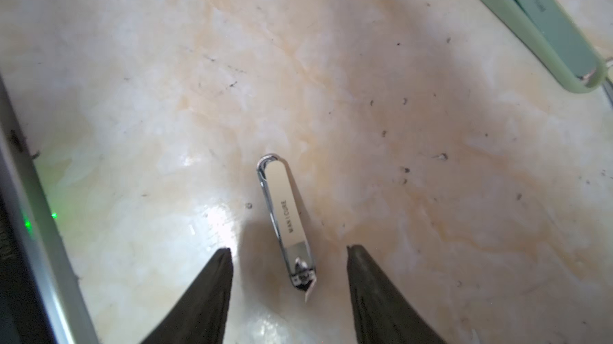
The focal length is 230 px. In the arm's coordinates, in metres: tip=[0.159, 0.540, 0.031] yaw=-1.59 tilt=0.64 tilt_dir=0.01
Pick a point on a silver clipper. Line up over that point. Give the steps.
Silver clipper: pixel (285, 219)
Spot straight below the gripper: (286, 257)
Error right in the picture ≈ 0.000 m
Error up in the picture ≈ 0.016 m
Picture right, in the arm's axes = (cos(yaw), sin(yaw)) = (cos(-1.59), sin(-1.59)) = (-0.019, -1.000)
Picture up, in the arm's axes = (-sin(yaw), cos(yaw)) = (1.000, -0.019)
Move = error right × picture right + error up × picture up = 0.000 × (-0.019, -1.000) + 0.016 × (1.000, -0.019) = (0.016, 0.000) m
Target = tip + move = (0.159, 0.540) + (0.016, 0.000) = (0.175, 0.540) m
Length of the move = √(0.016² + 0.000²) = 0.016 m
Lined up before the move (within 0.02 m)? 0.016 < 0.02, so yes
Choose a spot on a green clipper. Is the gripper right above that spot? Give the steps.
Green clipper: pixel (531, 24)
Spot straight below the gripper: (286, 257)
Error right in the picture ≈ 0.120 m
Error up in the picture ≈ 0.105 m
Picture right, in the arm's axes = (cos(yaw), sin(yaw)) = (cos(-1.59), sin(-1.59)) = (-0.019, -1.000)
Picture up, in the arm's axes = (-sin(yaw), cos(yaw)) = (1.000, -0.019)
Move = error right × picture right + error up × picture up = 0.120 × (-0.019, -1.000) + 0.105 × (1.000, -0.019) = (0.103, -0.122) m
Target = tip + move = (0.159, 0.540) + (0.103, -0.122) = (0.262, 0.418) m
Length of the move = √(0.103² + (-0.122)²) = 0.160 m
Lined up (within 0.02 m)? 0.160 ≥ 0.02, so no
